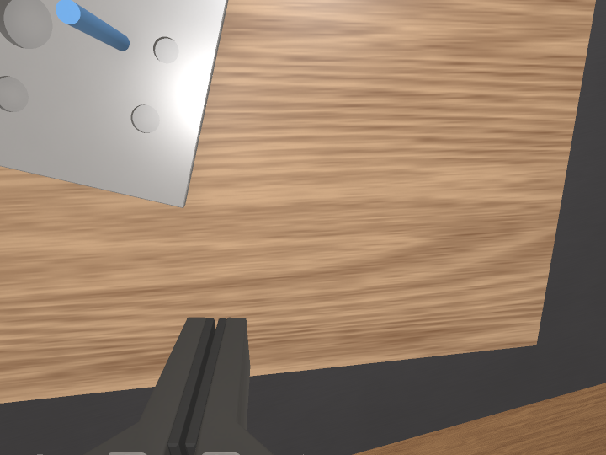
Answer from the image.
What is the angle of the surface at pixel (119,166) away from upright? About 90 degrees
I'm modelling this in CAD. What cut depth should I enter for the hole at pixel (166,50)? About 0.2 inches
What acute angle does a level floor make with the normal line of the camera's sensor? About 72 degrees
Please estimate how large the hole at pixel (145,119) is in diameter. About 0.6 inches
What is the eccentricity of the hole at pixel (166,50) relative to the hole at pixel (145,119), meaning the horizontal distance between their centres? About 1.4 inches
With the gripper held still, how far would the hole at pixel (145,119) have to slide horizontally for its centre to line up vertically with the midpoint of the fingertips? About 2.8 inches
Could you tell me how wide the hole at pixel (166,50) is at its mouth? About 0.5 inches
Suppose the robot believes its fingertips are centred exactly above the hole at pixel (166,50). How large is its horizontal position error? About 3.7 inches
